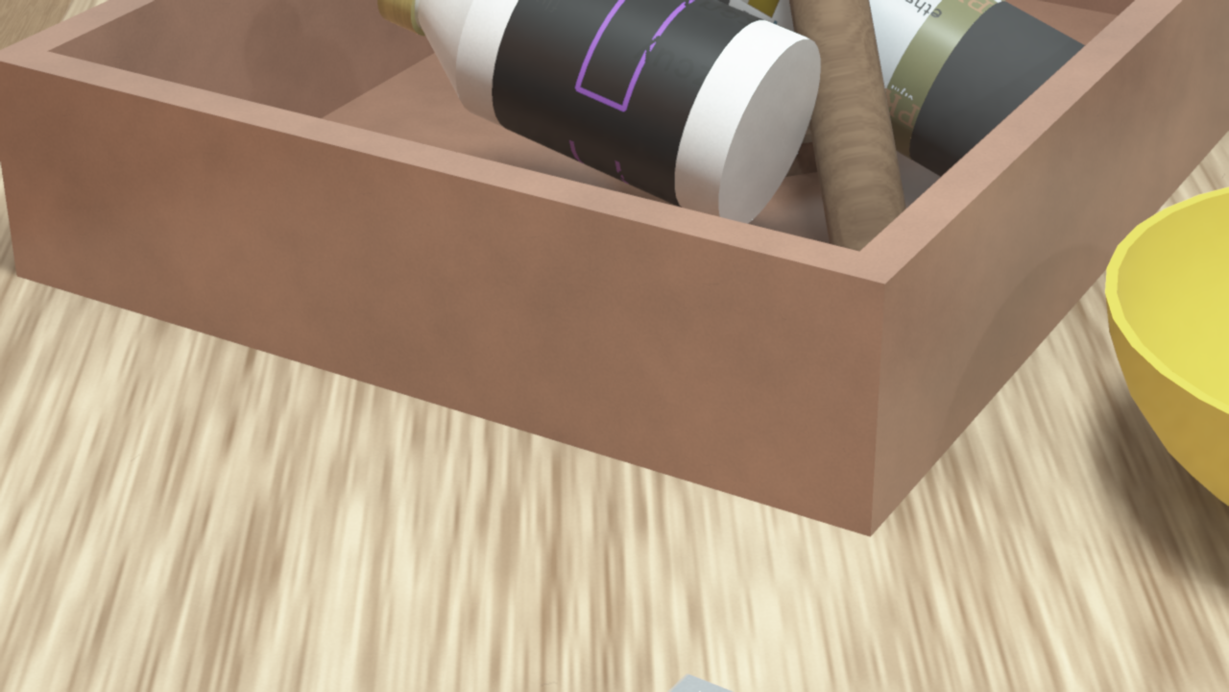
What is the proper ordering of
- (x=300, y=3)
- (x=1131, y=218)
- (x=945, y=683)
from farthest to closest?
(x=300, y=3), (x=1131, y=218), (x=945, y=683)

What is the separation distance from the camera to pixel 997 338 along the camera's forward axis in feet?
2.200

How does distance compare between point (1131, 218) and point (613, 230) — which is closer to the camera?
point (613, 230)

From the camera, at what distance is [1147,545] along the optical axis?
614 mm

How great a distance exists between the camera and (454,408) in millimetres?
676

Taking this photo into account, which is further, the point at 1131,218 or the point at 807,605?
the point at 1131,218

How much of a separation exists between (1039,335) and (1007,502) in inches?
3.50

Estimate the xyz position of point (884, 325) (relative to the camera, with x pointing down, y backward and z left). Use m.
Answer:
(-0.005, -0.588, -0.068)

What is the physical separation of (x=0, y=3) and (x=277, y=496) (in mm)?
2586

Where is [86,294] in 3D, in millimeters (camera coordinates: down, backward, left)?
(-16, -738, 166)

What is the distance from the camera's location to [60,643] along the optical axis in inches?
22.77

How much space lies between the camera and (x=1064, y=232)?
70.2 cm

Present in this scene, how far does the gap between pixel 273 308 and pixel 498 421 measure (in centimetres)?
8.1

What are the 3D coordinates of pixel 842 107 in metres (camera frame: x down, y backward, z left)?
(-0.073, -0.722, -0.070)

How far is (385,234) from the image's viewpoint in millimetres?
661

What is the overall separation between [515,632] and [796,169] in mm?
276

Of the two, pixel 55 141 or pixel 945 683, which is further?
pixel 55 141

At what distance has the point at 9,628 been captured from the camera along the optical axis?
23.00 inches

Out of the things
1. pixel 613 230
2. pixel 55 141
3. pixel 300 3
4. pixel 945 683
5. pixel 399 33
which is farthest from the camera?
pixel 399 33

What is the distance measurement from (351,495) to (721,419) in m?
0.102

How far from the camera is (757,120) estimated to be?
0.688m

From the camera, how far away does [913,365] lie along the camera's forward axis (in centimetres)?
61.4

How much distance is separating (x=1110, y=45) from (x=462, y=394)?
22.7 centimetres
